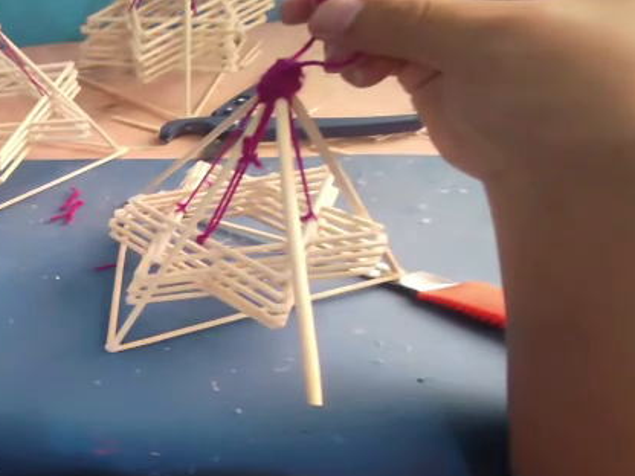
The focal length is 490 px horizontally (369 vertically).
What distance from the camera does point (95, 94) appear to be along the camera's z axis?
0.554 metres

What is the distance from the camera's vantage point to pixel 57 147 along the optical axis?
1.563ft

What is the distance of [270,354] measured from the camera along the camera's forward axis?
32.9 cm

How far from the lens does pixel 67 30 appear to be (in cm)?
62.5

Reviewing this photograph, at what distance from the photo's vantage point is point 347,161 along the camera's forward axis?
1.669ft

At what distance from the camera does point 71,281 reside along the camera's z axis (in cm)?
34.2
